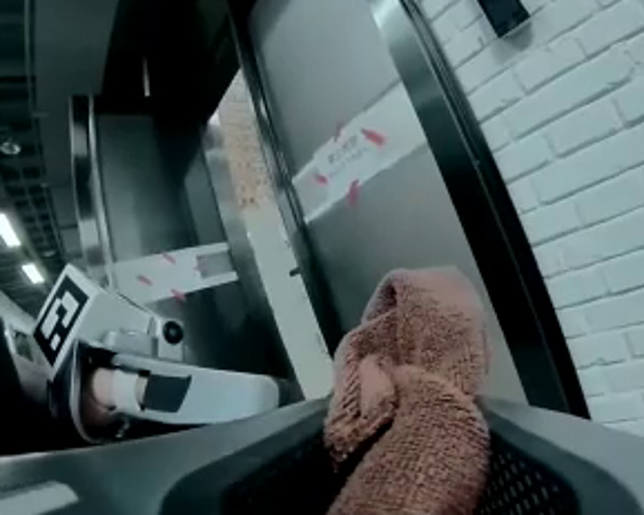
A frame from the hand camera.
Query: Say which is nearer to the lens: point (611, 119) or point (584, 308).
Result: That would be point (611, 119).
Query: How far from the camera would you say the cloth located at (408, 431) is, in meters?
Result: The camera is 0.080 meters from the cloth located at (408, 431).
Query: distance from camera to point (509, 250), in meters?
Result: The depth is 0.522 meters.
